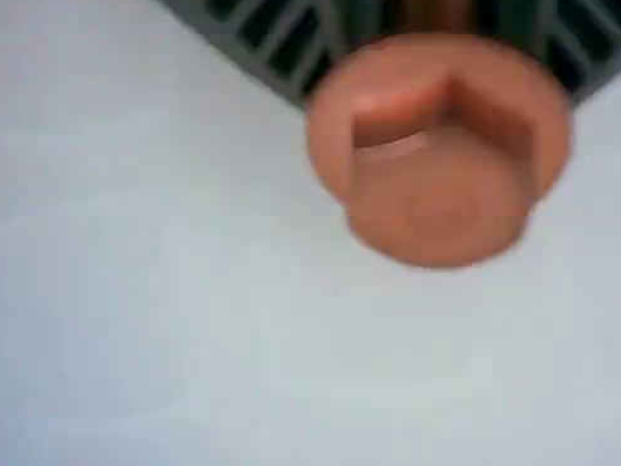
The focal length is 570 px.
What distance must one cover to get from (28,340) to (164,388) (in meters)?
0.06

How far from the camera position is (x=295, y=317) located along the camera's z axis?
26.7 centimetres

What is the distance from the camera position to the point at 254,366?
26.1cm

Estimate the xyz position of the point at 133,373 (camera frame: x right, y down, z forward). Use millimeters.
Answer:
(-77, 61, 246)

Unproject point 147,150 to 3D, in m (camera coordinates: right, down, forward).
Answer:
(-0.072, -0.036, 0.250)

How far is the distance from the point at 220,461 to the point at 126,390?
0.175 feet

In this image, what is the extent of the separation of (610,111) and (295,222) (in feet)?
0.59

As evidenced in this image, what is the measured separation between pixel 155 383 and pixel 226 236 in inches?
2.83

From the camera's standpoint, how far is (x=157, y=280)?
0.817ft

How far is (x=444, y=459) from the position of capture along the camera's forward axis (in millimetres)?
285

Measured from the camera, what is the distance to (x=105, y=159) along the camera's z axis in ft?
0.80

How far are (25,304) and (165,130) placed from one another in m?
0.10

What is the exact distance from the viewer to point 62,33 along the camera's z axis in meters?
0.24

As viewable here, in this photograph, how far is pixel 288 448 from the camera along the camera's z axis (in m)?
0.26

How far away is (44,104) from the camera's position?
238 millimetres

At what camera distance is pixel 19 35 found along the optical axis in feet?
0.77

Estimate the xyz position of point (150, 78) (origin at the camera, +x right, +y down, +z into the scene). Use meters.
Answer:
(-0.070, -0.067, 0.250)

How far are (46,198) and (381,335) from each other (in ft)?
0.54
